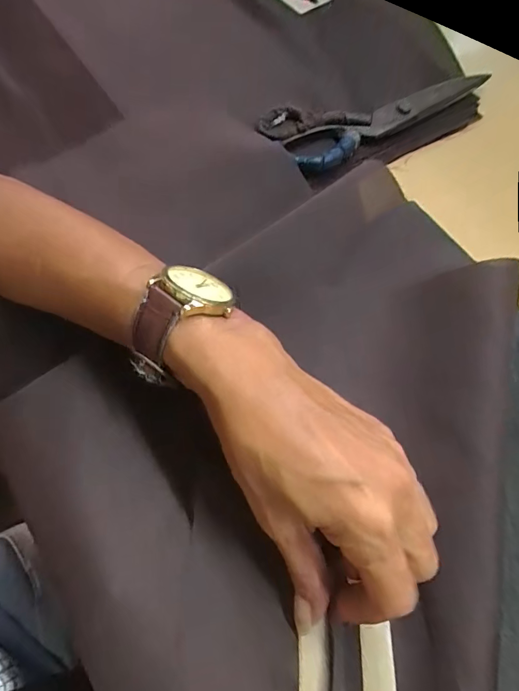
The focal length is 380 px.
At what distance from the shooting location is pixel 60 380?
8.04 inches

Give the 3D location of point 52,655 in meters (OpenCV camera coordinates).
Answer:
(-0.157, 0.235, 0.289)

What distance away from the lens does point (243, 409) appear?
0.151m

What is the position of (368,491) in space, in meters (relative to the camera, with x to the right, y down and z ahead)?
(0.039, 0.052, 0.137)

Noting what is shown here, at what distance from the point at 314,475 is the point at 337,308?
0.388 ft

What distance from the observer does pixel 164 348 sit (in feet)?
0.549

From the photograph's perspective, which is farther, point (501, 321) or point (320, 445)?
point (501, 321)

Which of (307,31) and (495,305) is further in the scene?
(307,31)

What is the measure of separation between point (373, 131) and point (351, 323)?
0.184 m

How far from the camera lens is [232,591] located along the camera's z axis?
0.597 ft

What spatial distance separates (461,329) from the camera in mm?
213

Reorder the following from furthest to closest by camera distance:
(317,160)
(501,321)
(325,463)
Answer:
1. (317,160)
2. (501,321)
3. (325,463)

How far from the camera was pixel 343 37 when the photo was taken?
0.387 meters

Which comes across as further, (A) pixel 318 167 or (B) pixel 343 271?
(A) pixel 318 167

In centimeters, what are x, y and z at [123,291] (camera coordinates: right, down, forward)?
(-6.2, -2.5, 17.3)

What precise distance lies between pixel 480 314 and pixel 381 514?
13.4 cm

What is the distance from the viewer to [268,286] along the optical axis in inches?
9.21

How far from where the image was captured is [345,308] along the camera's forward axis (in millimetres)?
231

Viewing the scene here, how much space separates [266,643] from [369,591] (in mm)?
64

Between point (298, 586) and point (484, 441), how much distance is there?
0.351ft

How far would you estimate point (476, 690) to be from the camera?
15.2 cm

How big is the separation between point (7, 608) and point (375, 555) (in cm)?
30.7

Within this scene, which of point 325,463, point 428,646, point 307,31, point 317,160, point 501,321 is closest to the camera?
point 325,463
